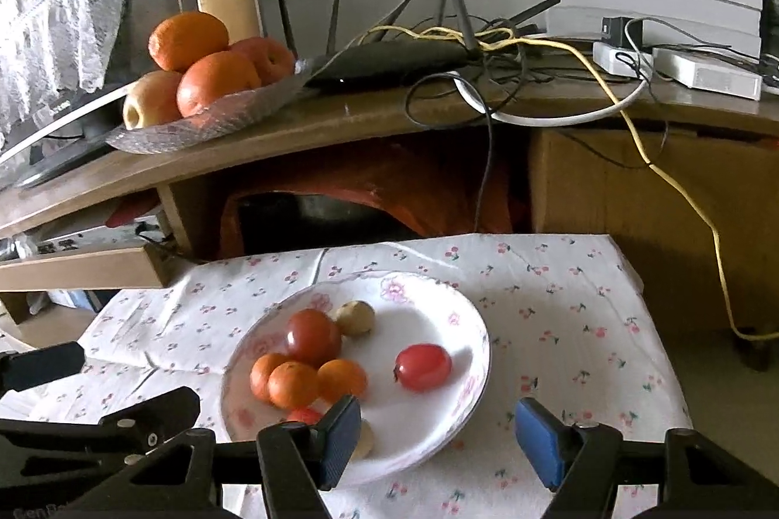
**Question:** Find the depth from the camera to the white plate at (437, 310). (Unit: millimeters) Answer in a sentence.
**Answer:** The distance between the lens and the white plate at (437, 310) is 315mm.

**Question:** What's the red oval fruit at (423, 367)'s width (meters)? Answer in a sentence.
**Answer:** Edge to edge, the red oval fruit at (423, 367) spans 0.037m.

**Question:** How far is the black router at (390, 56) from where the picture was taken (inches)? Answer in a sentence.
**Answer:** The black router at (390, 56) sits 18.3in from the camera.

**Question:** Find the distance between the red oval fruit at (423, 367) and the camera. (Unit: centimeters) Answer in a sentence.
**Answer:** Looking through the camera, the red oval fruit at (423, 367) is about 26.5cm away.

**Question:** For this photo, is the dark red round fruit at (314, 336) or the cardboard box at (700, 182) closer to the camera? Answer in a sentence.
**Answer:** Out of the dark red round fruit at (314, 336) and the cardboard box at (700, 182), closest to the camera is the dark red round fruit.

